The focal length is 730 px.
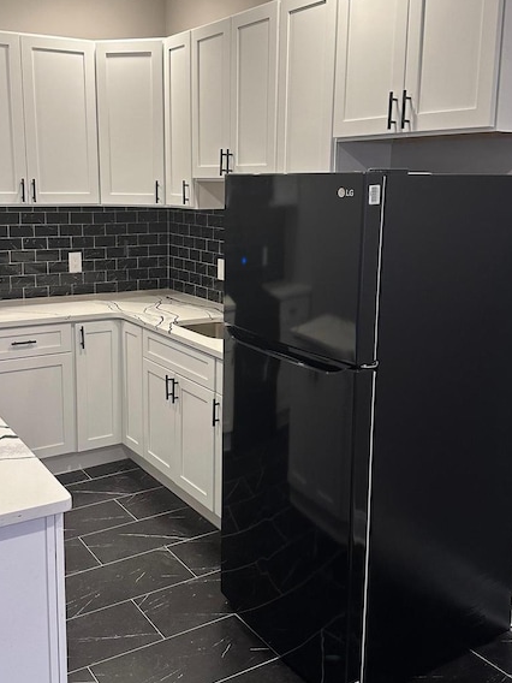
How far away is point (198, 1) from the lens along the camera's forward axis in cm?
403

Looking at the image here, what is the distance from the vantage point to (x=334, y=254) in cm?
211

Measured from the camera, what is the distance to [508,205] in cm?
232

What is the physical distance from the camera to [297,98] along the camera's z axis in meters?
2.87

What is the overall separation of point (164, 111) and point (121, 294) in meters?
1.16

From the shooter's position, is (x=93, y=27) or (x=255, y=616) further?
(x=93, y=27)

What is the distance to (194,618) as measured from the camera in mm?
2754

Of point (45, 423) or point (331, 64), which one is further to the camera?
point (45, 423)

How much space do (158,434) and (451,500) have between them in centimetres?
172

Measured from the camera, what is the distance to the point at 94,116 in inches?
152

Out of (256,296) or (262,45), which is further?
(262,45)

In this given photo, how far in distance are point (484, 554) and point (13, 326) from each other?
2.37 meters

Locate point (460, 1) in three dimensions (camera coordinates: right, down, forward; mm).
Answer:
(617, -1024, 2197)

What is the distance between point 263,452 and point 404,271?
0.80 metres

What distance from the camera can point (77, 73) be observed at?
12.5ft

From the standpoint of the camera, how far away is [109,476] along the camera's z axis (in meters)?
3.99

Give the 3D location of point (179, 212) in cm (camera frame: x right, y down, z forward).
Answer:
(-47, -79, 444)

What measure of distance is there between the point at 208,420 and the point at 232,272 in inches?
35.0

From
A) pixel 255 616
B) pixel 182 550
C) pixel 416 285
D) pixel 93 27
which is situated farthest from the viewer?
pixel 93 27

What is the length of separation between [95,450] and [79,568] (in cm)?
111

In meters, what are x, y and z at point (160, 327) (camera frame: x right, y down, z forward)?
(-0.46, -0.07, 3.54)

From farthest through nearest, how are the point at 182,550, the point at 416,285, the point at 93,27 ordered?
the point at 93,27 > the point at 182,550 > the point at 416,285

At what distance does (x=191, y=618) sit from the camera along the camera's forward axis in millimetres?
2752
